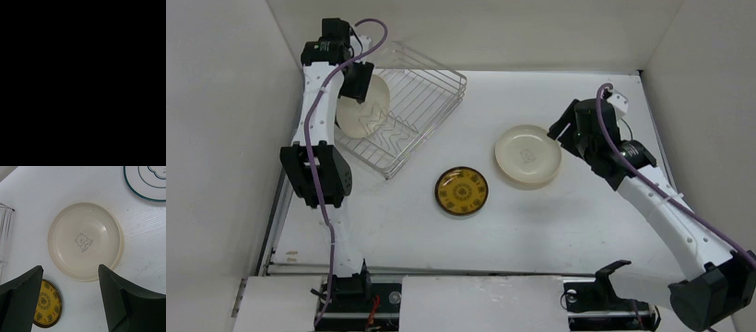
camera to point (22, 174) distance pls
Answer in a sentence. Point (22, 174) appears at a camera distance of 470 mm.
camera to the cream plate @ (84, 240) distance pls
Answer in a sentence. The cream plate @ (84, 240) appears at a camera distance of 364 mm.
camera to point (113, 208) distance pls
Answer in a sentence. Point (113, 208) appears at a camera distance of 349 mm.
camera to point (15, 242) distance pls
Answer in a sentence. Point (15, 242) appears at a camera distance of 478 mm.
